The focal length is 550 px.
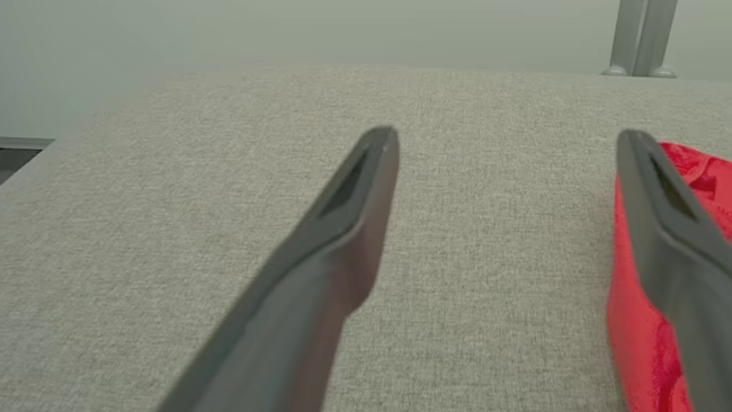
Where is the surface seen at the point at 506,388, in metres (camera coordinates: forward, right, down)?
(0.217, 0.054, 0.070)

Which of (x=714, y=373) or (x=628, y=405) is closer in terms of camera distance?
(x=714, y=373)

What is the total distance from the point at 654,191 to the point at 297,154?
0.28m

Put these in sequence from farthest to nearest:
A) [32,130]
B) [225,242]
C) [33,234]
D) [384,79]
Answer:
[32,130] → [384,79] → [33,234] → [225,242]

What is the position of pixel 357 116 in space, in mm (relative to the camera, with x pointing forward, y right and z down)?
(379, -6, -61)

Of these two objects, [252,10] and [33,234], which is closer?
[33,234]

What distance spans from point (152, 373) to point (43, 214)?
0.15 metres

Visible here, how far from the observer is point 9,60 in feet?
2.88

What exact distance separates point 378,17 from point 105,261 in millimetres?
521

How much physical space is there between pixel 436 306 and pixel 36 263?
0.20 metres

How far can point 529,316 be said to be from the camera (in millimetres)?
238

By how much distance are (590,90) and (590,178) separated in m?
0.12

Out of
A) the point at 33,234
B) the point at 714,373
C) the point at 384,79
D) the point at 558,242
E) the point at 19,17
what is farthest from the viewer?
the point at 19,17

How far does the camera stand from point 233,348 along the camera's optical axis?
0.07 m

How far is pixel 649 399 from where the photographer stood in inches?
7.21

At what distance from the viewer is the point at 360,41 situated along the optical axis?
74.8cm

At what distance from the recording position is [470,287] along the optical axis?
254mm

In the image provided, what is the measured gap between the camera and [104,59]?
84.7 cm

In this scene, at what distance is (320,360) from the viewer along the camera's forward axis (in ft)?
0.25

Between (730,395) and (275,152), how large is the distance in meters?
0.32

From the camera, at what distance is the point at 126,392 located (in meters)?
0.24

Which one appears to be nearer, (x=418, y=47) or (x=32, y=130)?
(x=418, y=47)

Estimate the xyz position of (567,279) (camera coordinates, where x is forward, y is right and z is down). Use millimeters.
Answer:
(249, 92, 35)
